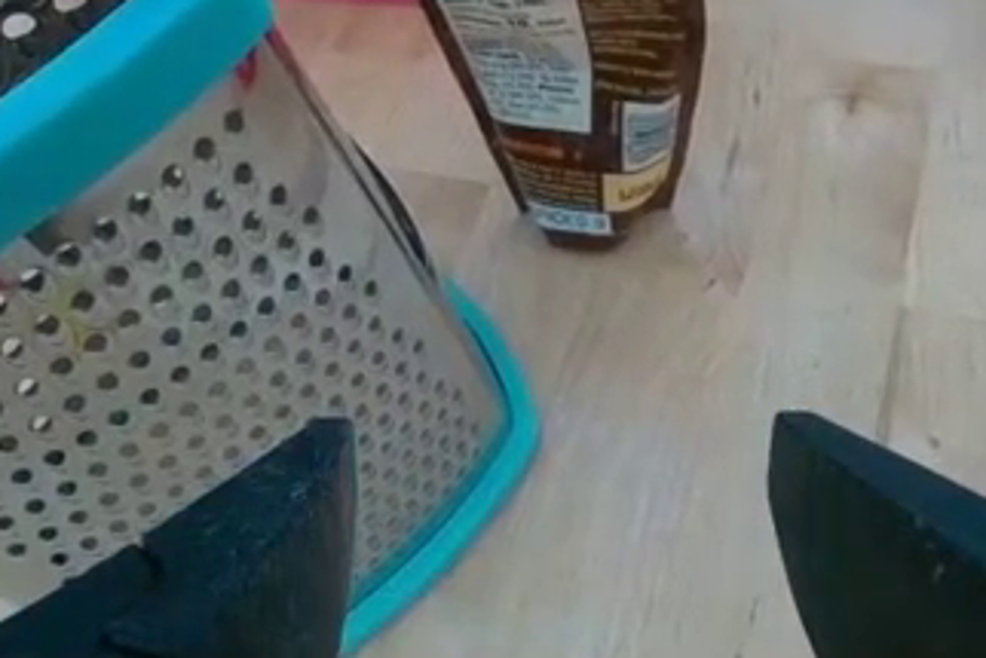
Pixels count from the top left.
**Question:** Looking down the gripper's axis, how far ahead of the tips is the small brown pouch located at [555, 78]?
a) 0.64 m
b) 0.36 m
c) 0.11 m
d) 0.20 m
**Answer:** d)

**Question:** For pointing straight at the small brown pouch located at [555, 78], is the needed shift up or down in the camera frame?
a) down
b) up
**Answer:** b)

